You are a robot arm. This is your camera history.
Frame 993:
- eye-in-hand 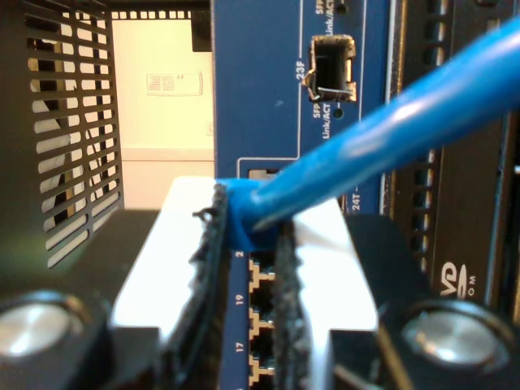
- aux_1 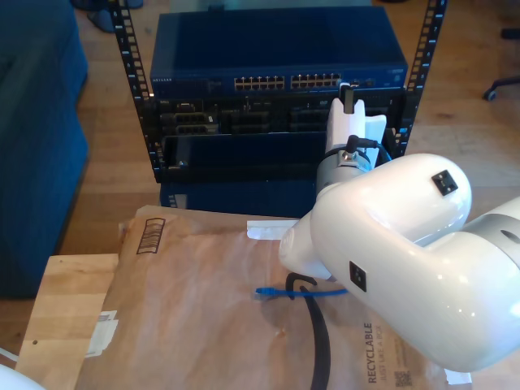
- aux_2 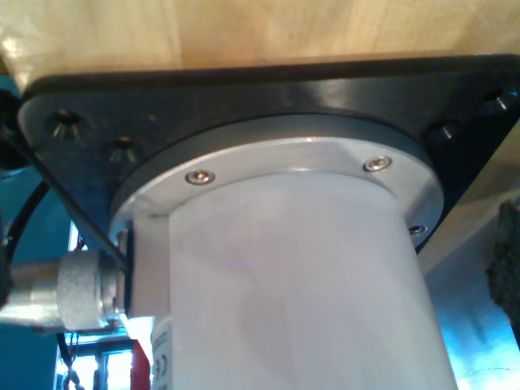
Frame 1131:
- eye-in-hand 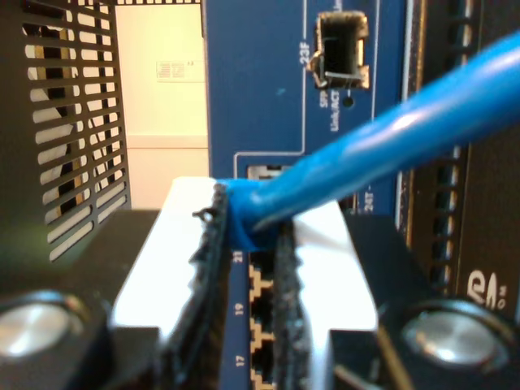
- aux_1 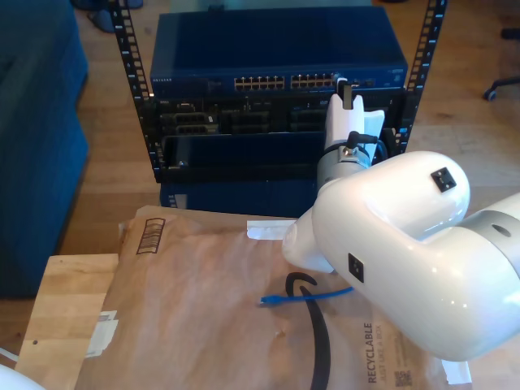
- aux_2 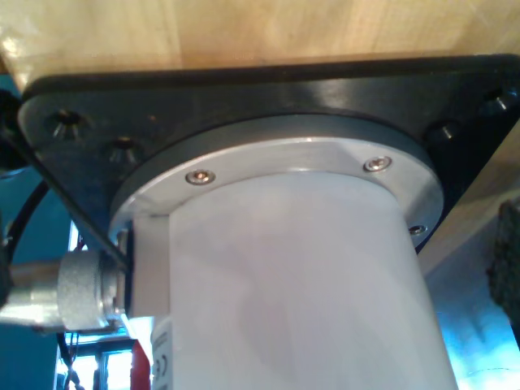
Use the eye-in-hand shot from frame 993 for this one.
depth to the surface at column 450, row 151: 12.3 centimetres
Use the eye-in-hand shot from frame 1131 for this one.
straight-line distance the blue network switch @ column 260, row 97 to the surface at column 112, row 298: 6.3 centimetres
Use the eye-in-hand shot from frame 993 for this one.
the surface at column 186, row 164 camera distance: 311.0 centimetres
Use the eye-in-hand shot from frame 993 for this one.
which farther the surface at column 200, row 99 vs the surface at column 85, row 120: The surface at column 200, row 99
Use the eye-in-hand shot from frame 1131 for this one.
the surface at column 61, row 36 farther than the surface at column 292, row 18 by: 27.4 centimetres
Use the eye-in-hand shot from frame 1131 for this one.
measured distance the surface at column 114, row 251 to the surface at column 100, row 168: 40.6 centimetres
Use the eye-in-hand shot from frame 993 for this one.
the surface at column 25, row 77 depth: 33.8 centimetres
